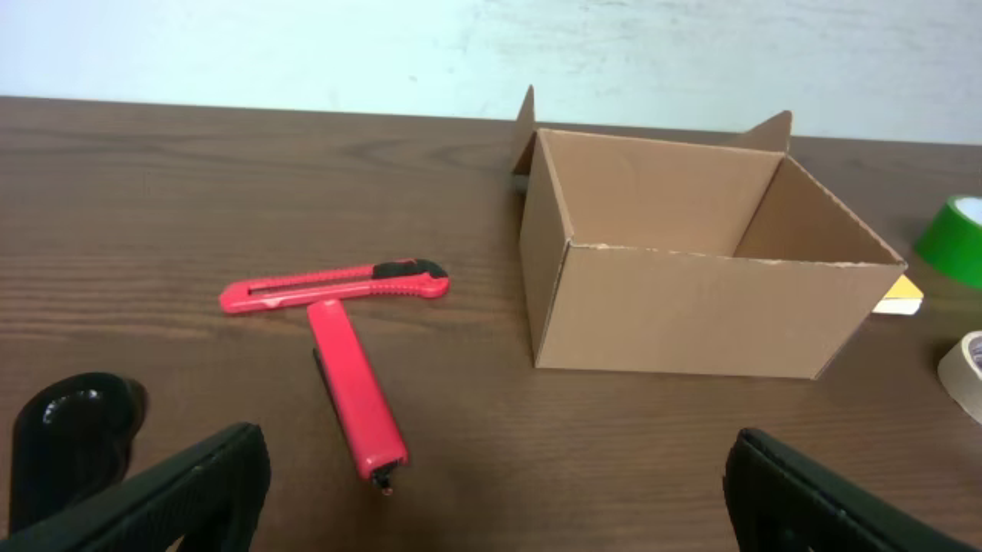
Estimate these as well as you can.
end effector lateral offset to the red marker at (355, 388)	Left: 6.7 centimeters.
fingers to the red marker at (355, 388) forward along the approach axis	12.2 centimeters.
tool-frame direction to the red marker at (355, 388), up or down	Down.
